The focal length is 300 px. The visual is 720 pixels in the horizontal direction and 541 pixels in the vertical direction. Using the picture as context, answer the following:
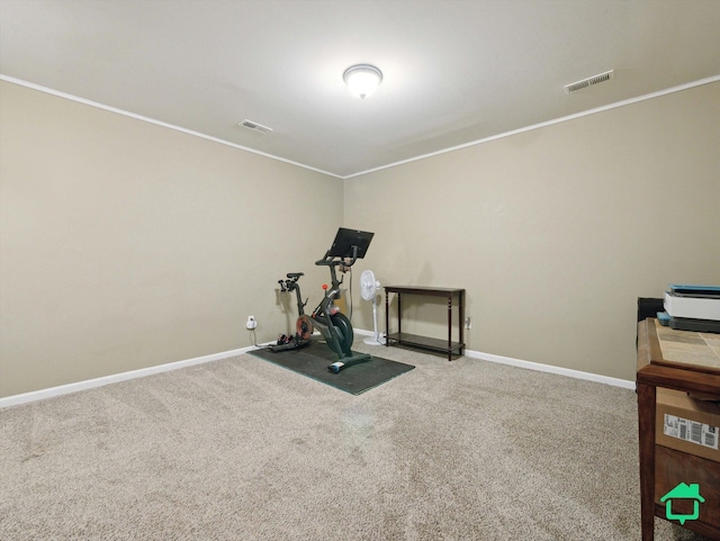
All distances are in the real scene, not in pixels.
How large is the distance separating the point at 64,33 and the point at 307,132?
2.00 metres

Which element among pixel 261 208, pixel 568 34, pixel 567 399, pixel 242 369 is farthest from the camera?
pixel 261 208

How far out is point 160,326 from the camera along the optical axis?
324 centimetres

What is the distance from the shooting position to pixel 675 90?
8.33ft

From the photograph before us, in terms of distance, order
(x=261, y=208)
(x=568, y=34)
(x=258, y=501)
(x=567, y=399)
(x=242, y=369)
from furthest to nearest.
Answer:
1. (x=261, y=208)
2. (x=242, y=369)
3. (x=567, y=399)
4. (x=568, y=34)
5. (x=258, y=501)

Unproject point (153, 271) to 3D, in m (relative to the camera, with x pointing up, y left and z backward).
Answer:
(-0.01, 2.19, -3.20)

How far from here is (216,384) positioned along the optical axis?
2.92 metres

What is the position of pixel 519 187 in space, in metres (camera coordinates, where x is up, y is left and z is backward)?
(0.93, -1.78, -3.37)

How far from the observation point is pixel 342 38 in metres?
2.02

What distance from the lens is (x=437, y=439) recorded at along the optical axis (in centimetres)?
197

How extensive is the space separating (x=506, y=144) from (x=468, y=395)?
9.04ft

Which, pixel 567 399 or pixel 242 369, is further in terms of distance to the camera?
pixel 242 369

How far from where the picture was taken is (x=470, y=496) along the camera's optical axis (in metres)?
1.48

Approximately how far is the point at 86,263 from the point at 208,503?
8.41 feet

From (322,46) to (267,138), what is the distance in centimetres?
182

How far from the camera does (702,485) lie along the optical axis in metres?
1.08

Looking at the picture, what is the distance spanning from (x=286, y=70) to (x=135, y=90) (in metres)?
1.41

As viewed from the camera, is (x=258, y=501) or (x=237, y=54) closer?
(x=258, y=501)

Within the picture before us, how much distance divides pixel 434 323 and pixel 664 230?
244 centimetres

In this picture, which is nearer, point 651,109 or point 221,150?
point 651,109

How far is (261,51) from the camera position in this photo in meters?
2.12

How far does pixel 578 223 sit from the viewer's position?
3.01 metres

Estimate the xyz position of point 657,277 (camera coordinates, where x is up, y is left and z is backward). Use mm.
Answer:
(-59, -2607, -2643)
